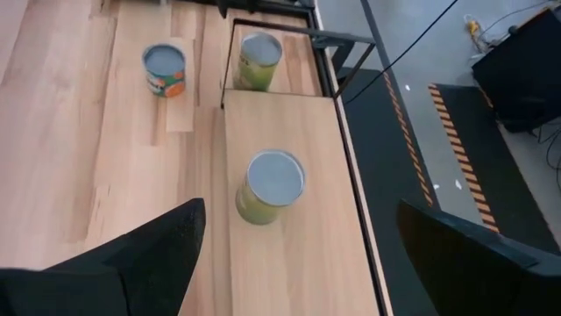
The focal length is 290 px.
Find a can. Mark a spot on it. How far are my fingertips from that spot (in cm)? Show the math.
Where the fingertips would meet: pixel (306, 209), depth ≈ 10.9 cm
Can: pixel (272, 188), depth ≈ 31.7 cm
Ahead = object depth - fingertip depth = 31.7 - 10.9 = 20.8 cm
Right of the fingertips ≈ -1.8 cm
Down from the fingertips ≈ 1.2 cm
Straight-line distance = sqrt(ahead^2 + right^2 + down^2) = sqrt(20.8^2 + (-1.8)^2 + 1.2^2) = 20.9 cm
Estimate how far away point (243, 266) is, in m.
0.367
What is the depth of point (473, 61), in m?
2.328
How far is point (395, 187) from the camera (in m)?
1.587
